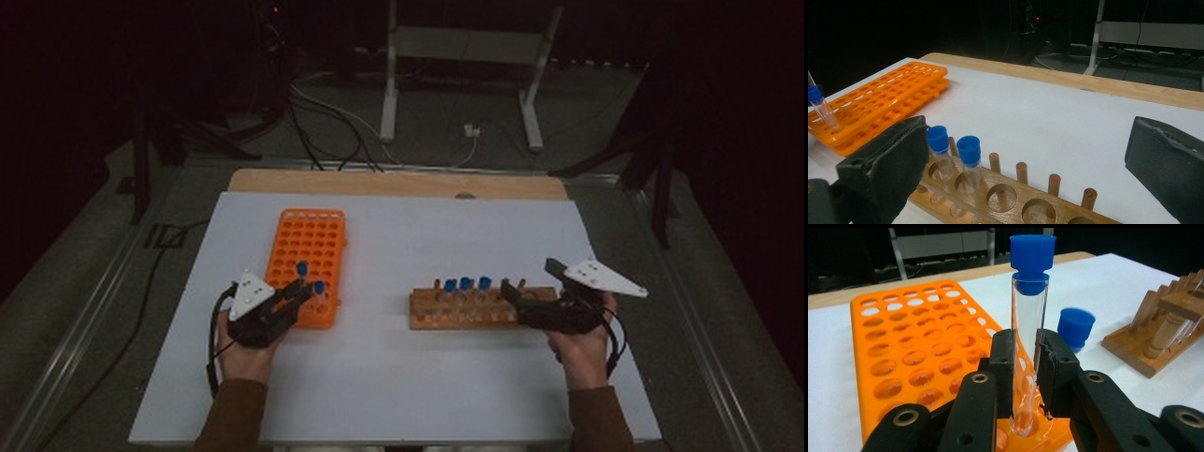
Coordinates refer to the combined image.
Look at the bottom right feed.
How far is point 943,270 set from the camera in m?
1.96

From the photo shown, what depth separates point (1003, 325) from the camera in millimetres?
287

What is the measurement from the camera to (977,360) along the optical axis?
0.553 feet

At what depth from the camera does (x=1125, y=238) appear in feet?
3.25

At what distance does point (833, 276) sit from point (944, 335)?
2.03m

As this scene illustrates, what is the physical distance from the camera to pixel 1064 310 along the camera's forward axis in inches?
3.92

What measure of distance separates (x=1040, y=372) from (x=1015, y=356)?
0.02 m

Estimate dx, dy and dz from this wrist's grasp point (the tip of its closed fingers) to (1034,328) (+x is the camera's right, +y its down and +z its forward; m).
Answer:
(0.000, -0.012, -0.041)

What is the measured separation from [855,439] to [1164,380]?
307mm

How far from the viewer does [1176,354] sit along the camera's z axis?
0.792 ft

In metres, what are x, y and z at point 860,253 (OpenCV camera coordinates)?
(-0.944, -0.560, 1.298)

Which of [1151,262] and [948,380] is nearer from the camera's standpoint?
[948,380]

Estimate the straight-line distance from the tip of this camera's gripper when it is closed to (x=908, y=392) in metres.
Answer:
0.09

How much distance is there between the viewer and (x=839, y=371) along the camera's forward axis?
0.21m

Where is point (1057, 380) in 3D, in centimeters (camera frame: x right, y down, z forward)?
(1.9, 1.5, 7.5)

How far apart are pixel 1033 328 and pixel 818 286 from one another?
2.03m

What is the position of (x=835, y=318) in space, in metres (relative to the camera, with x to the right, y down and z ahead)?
(-0.233, -0.029, 0.274)

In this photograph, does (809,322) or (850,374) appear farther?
(809,322)

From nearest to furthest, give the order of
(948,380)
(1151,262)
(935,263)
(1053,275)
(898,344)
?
1. (948,380)
2. (898,344)
3. (1053,275)
4. (1151,262)
5. (935,263)

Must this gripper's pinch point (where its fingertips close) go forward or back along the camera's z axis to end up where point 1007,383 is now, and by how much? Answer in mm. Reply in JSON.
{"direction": "back", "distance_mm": 33}

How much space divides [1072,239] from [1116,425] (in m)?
1.46

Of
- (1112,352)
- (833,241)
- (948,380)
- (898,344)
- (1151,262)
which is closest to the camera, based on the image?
(948,380)

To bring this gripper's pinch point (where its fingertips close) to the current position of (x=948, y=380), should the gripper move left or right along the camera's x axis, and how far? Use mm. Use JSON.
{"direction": "left", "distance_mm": 52}

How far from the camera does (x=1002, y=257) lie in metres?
2.32

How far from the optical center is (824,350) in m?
0.23

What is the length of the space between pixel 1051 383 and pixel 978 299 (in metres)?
0.28
